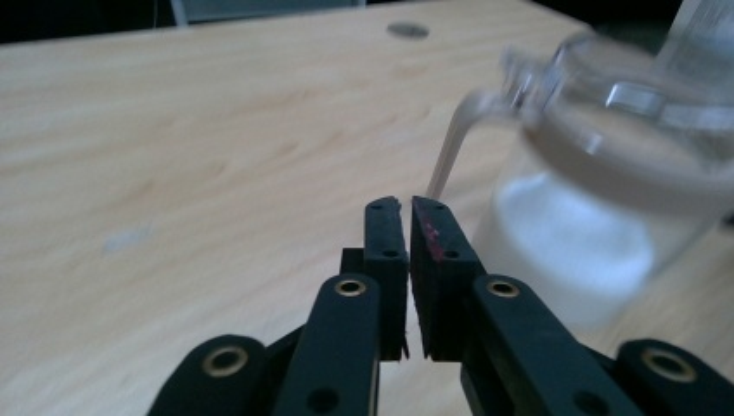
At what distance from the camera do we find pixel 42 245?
18.4 cm

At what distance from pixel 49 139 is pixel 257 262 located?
0.175m

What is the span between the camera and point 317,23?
0.423 meters

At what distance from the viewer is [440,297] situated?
0.078m

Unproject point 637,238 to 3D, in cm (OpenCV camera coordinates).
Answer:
(9.8, 1.1, 13.5)

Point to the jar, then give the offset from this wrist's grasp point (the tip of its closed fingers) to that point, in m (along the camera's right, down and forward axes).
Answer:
[587, 215], offset (0.071, -0.005, 0.023)

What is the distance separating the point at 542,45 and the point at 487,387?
0.470 m

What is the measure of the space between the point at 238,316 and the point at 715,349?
0.221 m

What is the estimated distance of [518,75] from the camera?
132mm

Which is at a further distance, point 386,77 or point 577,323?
point 386,77

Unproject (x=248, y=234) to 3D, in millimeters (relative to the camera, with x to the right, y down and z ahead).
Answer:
(-63, 14, 200)

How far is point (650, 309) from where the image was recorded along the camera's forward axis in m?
0.187

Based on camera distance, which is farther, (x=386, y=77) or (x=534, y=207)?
(x=386, y=77)

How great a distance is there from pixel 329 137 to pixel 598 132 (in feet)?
0.593

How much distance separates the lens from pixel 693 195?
0.112 metres

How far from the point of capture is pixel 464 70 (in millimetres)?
371

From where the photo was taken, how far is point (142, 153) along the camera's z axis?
0.788ft
